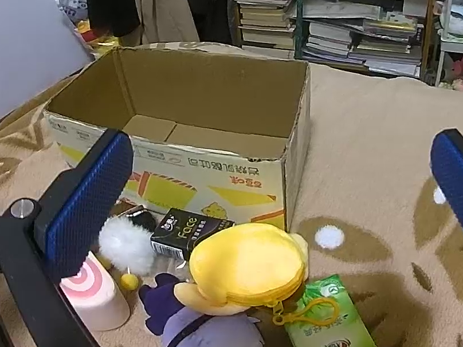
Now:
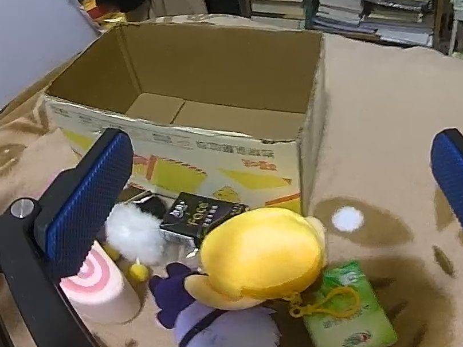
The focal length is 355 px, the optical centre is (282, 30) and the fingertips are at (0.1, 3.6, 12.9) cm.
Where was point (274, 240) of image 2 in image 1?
[258, 252]
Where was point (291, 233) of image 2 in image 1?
[274, 246]
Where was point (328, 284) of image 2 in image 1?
[309, 294]
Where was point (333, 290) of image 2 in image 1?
[313, 300]
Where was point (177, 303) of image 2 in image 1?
[166, 310]
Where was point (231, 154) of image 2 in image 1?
[220, 171]
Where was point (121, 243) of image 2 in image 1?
[113, 254]
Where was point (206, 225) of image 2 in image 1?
[195, 238]
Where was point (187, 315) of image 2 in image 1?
[175, 321]
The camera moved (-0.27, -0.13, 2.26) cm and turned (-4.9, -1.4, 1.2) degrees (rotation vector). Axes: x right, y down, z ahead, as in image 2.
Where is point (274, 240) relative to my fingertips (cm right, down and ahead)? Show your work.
Match in image 1: (258, 252)
Lens distortion: too large to triangulate
Estimated depth ≈ 21.1 cm
Right of the camera ≈ -0.5 cm
Down from the camera ≈ 14.4 cm
From the fingertips = (right, down, depth) - fingertips = (-0.5, 14.4, 21.1) - (0.1, 3.6, 12.9) = (-0.6, 10.8, 8.2) cm
Is that point where the fingertips would close? no
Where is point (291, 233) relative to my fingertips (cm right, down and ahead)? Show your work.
Match in image 1: (274, 246)
Lens distortion: too large to triangulate
Estimated depth ≈ 21.9 cm
Right of the camera ≈ 0.6 cm
Down from the camera ≈ 14.2 cm
From the fingertips = (right, down, depth) - fingertips = (0.6, 14.2, 21.9) - (0.1, 3.6, 12.9) = (0.5, 10.6, 9.0) cm
Is that point where the fingertips would close? no
